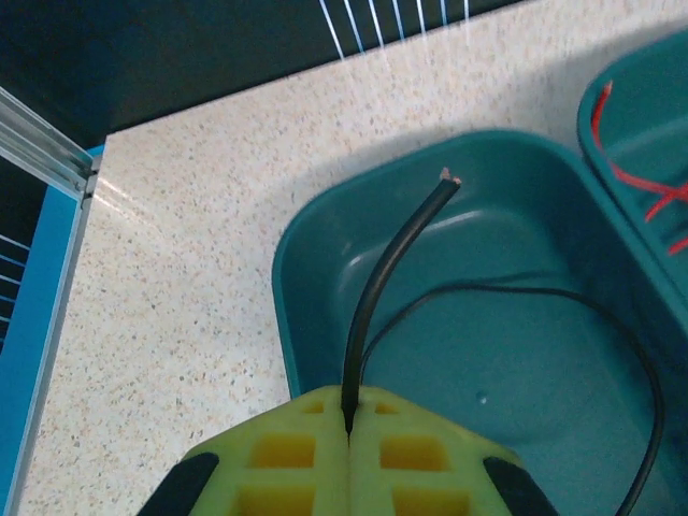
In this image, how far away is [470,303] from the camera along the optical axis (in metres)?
0.246

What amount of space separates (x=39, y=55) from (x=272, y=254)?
27.3 centimetres

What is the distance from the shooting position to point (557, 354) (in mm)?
220

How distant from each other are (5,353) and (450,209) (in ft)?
1.293

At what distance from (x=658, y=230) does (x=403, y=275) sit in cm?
14.4

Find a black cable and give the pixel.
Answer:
(373, 288)

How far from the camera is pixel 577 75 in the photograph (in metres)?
0.292

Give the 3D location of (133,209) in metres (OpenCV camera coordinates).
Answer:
(-0.189, -0.044, 0.375)

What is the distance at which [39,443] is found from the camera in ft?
0.993

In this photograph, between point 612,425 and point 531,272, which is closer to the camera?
point 612,425

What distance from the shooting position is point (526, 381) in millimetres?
220

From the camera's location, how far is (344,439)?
6.8 cm

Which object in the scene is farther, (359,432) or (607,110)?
(607,110)

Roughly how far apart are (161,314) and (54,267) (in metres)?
0.168

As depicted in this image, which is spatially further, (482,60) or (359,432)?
(482,60)

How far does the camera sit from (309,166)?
0.333 meters

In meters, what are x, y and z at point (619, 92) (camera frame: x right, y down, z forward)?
(0.147, -0.088, 0.221)

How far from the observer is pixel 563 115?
28.3cm
